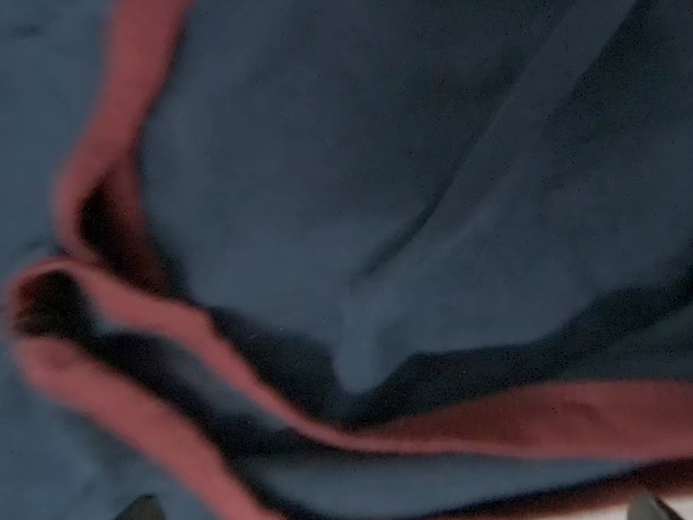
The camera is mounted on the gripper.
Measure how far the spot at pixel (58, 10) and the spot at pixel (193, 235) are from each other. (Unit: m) 0.074
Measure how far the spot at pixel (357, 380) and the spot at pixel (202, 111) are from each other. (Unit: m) 0.087
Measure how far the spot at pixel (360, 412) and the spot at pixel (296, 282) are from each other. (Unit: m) 0.045
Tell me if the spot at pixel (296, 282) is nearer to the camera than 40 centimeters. Yes
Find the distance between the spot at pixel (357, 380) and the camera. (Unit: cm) 15.0
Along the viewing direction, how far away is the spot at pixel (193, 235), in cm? 15.5
